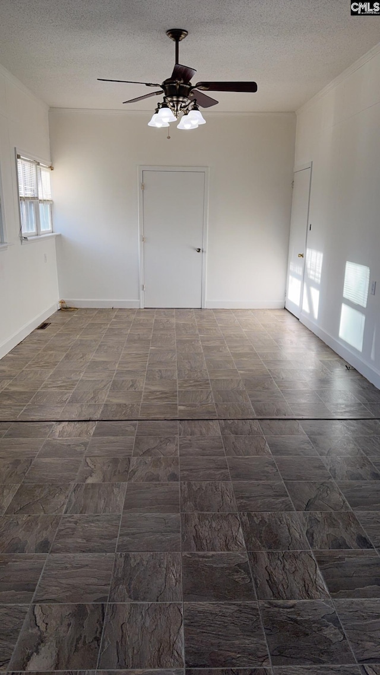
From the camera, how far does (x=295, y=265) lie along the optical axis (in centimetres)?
661

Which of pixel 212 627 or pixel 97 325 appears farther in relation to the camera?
pixel 97 325

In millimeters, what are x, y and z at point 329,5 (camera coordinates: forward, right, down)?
(3154, 940, -2246)

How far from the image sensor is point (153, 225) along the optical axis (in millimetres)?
6824

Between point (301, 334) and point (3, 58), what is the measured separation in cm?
423

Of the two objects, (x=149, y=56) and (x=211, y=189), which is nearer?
(x=149, y=56)

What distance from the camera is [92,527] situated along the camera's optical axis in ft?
7.06

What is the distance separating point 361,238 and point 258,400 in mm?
1860

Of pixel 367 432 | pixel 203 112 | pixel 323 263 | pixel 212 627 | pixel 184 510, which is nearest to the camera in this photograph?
pixel 212 627

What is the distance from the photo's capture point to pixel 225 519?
7.26 ft

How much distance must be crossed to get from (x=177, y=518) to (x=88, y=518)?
0.42 m

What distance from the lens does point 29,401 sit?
141 inches

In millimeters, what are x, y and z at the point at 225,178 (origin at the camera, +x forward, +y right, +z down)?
(6707, 507, -2279)

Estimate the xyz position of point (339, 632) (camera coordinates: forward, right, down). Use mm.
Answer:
(1627, 522, 1028)

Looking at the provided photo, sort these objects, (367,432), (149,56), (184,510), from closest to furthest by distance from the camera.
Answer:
1. (184,510)
2. (367,432)
3. (149,56)

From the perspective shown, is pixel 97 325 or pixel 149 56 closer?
pixel 149 56

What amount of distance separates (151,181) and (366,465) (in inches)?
205

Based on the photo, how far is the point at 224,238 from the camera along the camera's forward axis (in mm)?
6902

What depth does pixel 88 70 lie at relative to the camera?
4695mm

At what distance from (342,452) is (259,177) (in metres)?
4.89

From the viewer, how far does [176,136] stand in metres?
6.57

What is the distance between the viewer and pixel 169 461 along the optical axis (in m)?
2.73

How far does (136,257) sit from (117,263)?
0.30 metres
